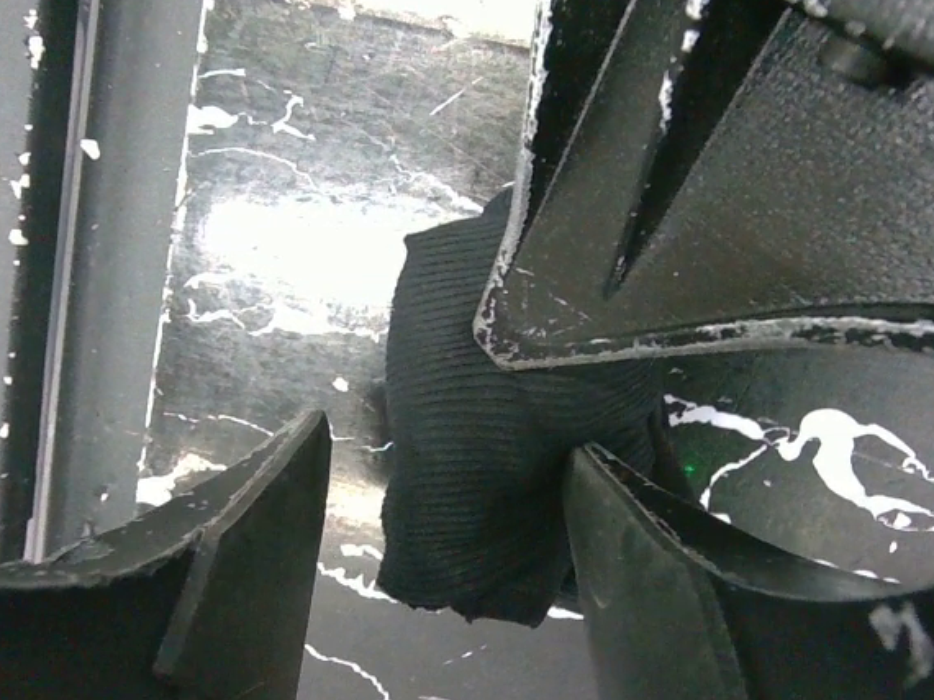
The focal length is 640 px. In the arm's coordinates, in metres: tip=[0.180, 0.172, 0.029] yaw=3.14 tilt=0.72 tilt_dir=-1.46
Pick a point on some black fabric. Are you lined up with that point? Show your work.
Black fabric: pixel (485, 436)
Spot straight below the gripper: (439, 449)
Gap right in the picture ≈ 0.012 m
Gap up in the picture ≈ 0.009 m
Picture right, in the arm's axes = (cos(yaw), sin(yaw)) = (cos(3.14), sin(3.14)) = (-1.000, 0.002)
Picture up, in the arm's axes = (-sin(yaw), cos(yaw)) = (-0.002, -1.000)
Move = gap right * picture right + gap up * picture up = 0.012 * (-1.000, 0.002) + 0.009 * (-0.002, -1.000) = (-0.012, -0.009) m
New position = tip + move = (0.180, 0.172) + (-0.012, -0.009) = (0.168, 0.163) m
Distance to move = sqrt((-0.012)^2 + (-0.009)^2) = 0.015 m
Lined up (within 0.02 m)? 0.015 < 0.02, so yes
